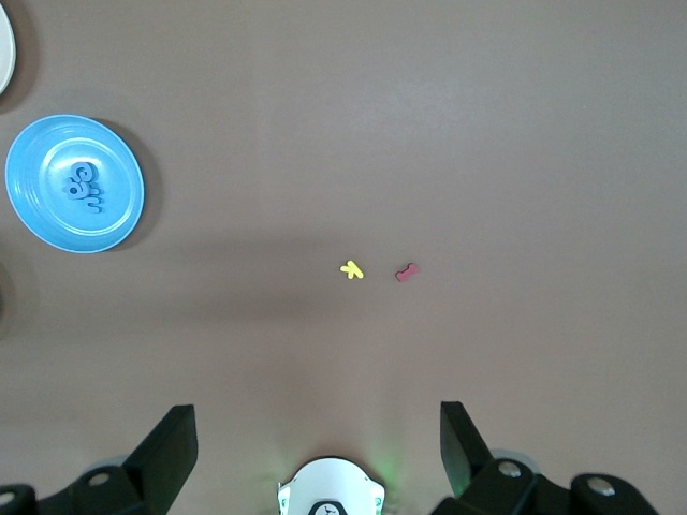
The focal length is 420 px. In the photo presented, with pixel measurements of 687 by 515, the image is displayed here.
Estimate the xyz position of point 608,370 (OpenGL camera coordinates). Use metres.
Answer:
(0.440, -0.187, -0.690)

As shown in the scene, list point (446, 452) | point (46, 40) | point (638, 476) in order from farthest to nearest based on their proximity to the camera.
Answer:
point (638, 476) > point (46, 40) > point (446, 452)

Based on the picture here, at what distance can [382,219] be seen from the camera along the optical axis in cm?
63.2

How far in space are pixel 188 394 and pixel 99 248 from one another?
28.0 centimetres

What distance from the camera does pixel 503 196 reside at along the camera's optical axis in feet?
2.043

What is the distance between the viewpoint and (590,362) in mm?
686

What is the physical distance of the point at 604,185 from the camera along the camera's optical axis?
0.618 meters

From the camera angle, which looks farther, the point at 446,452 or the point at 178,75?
the point at 178,75

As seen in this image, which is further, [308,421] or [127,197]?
[308,421]

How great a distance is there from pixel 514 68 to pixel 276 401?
0.636m

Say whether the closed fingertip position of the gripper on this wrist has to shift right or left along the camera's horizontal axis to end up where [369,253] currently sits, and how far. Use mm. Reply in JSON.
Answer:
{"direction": "right", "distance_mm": 48}

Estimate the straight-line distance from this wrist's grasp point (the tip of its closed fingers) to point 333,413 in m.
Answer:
0.584

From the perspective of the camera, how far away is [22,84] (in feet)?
1.930

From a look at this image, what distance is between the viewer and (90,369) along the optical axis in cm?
69.3

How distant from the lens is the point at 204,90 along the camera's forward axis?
1.934 ft

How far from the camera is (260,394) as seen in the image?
2.304ft

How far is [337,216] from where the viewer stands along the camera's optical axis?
0.631m

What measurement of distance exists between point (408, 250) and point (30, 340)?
0.638 m

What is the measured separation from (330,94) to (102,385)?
606 millimetres

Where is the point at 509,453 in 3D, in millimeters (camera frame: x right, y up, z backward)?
(289, -343, -728)

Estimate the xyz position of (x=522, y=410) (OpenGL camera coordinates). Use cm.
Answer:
(30.3, -26.0, -70.8)

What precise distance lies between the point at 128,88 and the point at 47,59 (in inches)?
4.55

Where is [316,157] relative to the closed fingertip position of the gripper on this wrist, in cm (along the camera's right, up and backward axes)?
(-3.3, 21.0, -44.7)

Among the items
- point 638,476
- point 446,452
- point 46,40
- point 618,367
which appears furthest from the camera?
point 638,476

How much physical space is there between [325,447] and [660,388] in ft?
1.906

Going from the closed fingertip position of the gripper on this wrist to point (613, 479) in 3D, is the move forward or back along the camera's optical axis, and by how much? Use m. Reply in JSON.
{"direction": "back", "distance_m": 0.068}
